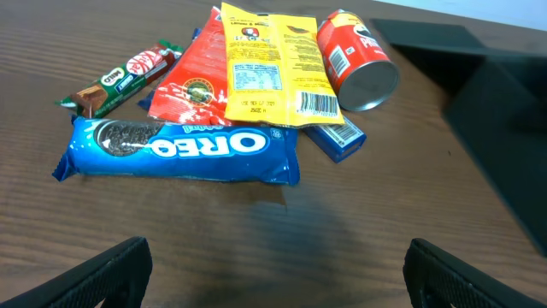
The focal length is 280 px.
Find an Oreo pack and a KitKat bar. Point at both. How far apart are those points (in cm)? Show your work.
Oreo pack: at (116, 148), depth ≈ 20.1 cm
KitKat bar: at (103, 95), depth ≈ 25.9 cm
Gap in the image plane ≈ 6.8 cm
Depth gap = 25.9 − 20.1 = 5.8 cm
Total distance = √(gap in the image plane² + depth gap²) = √(6.8² + 5.8²) = 8.9 cm
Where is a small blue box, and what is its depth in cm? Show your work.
Location: (338, 139)
Opposite edges: (321, 149), (349, 120)
Apparent size = √((349 − 321)² + (149 − 120)²) = 40 px
Physical size ≈ 4.1 cm
Distance from the camera = focal length × physical size / apparent size = 280 × 4.1 / 40 = 28.7 cm
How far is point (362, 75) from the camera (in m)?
0.286
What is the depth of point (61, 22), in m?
0.347
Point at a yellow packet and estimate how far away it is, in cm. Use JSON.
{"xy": [282, 94], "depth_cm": 24.4}
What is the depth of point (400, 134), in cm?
31.6
